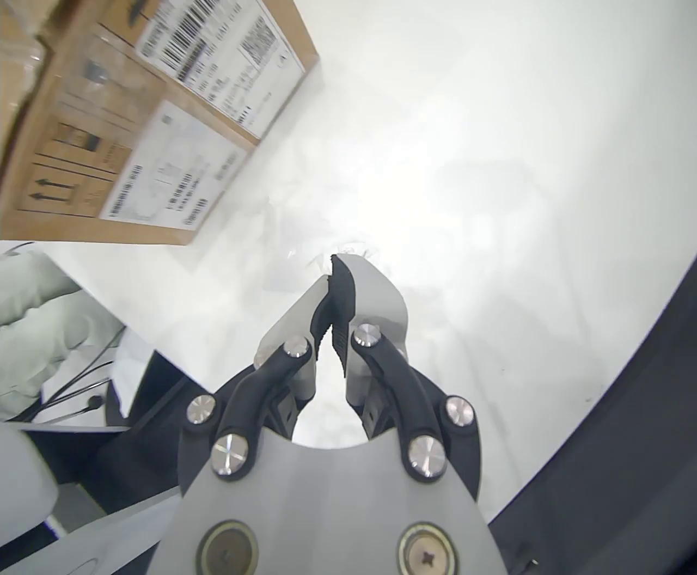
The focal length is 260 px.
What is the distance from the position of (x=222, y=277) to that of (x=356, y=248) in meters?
0.15

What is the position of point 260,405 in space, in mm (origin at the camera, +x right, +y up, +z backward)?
(-21, -34, -69)

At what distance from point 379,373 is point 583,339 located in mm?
216

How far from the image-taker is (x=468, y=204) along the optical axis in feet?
0.69

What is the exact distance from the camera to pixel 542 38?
0.19 metres

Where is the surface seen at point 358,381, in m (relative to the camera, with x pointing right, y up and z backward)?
(0.006, -0.034, -0.087)

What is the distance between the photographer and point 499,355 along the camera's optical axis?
0.21 m

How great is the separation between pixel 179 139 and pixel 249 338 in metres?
0.19

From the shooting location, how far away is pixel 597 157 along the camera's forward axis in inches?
7.16

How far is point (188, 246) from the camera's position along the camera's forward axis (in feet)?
0.95

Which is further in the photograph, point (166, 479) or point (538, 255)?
point (166, 479)

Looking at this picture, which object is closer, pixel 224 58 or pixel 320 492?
pixel 320 492

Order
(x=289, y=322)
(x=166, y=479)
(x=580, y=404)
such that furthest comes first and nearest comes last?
1. (x=166, y=479)
2. (x=580, y=404)
3. (x=289, y=322)

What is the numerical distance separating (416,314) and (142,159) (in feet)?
0.79

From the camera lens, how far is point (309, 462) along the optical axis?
0.189 feet

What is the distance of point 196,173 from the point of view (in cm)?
22.1

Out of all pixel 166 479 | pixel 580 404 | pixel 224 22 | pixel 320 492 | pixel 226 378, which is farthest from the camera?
pixel 166 479

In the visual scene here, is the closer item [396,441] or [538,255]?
[396,441]

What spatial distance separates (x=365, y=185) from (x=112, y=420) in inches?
33.37

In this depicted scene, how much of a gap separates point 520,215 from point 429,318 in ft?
0.36

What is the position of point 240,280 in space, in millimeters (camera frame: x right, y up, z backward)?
(-104, -2, -275)

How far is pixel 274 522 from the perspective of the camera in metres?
0.05

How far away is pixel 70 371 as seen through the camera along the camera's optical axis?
63.8cm
